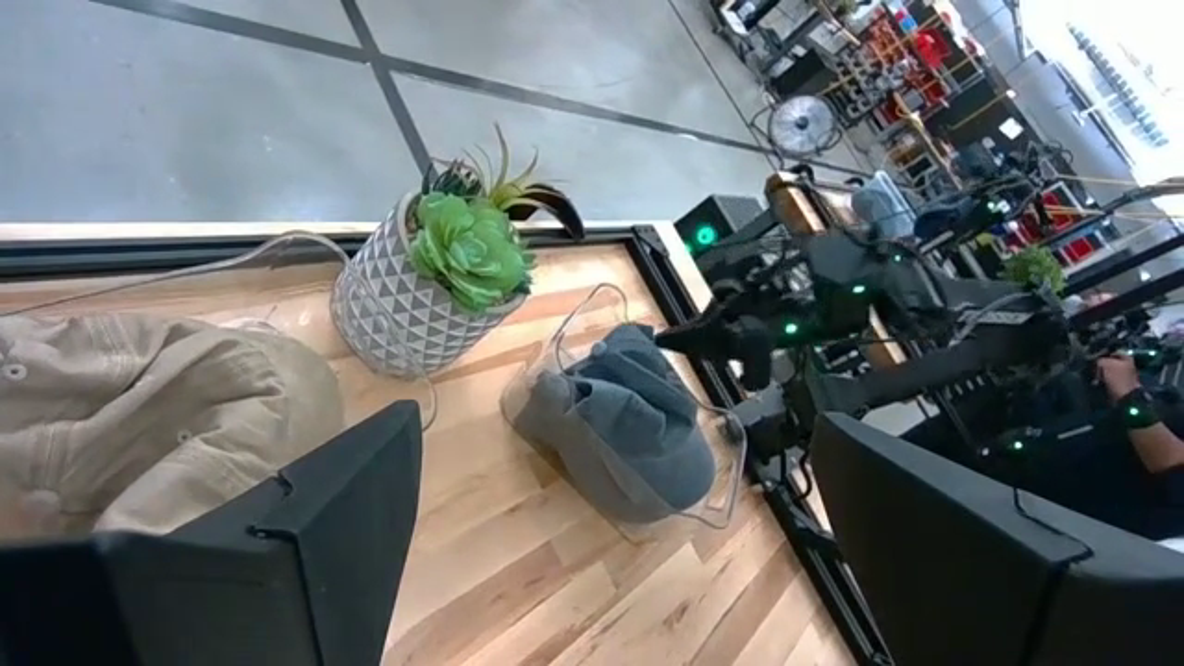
Given the cloth at <611, 409> and the plant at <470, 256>, the object that is smaller in reality is the plant.
The plant is the target; the vertical direction the cloth at <611, 409> needs to travel in the image is up.
